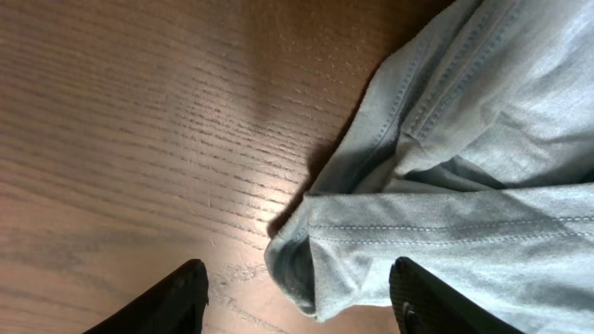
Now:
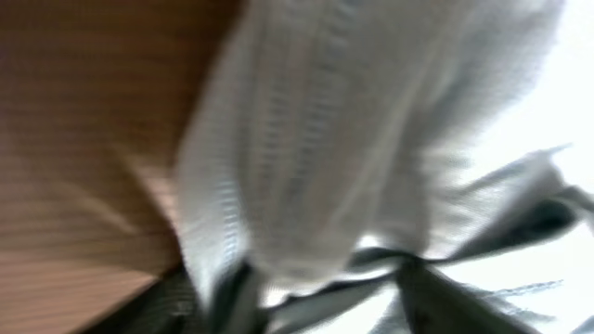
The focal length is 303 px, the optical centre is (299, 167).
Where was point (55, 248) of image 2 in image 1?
[300, 108]
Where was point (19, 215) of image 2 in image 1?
[299, 81]
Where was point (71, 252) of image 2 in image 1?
[305, 115]
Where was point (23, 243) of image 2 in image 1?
[290, 99]
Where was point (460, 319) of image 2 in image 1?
on the gripper
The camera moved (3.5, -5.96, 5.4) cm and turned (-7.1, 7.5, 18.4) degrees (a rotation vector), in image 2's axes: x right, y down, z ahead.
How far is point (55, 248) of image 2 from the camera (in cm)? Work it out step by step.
Match in image 1: (300, 108)
Lens distortion: small
With the camera's turn undone = (300, 108) rotated by (7.1, -7.5, -18.4) degrees = (234, 77)
Parallax in x = 234 − 55 = 179 px
Pixels from centre = 234 − 299 = -65 px
Depth = (focal length × move right − pixels from centre × move ahead) ÷ parallax = (303 × 3.5 − (-65) × 5.4) ÷ 179 = (1060.5 − (-351)) ÷ 179 = 1411.5 ÷ 179 = 7.9 cm
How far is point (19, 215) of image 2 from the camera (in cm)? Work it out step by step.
Match in image 1: (299, 81)
Lens distortion: small
With the camera's turn undone = (299, 81) rotated by (7.1, -7.5, -18.4) degrees = (224, 49)
Parallax in x = 224 − 19 = 205 px
Pixels from centre = 224 − 299 = -75 px
Depth = (focal length × move right − pixels from centre × move ahead) ÷ parallax = (303 × 3.5 − (-75) × 5.4) ÷ 205 = (1060.5 − (-405)) ÷ 205 = 1465.5 ÷ 205 = 7.1 cm
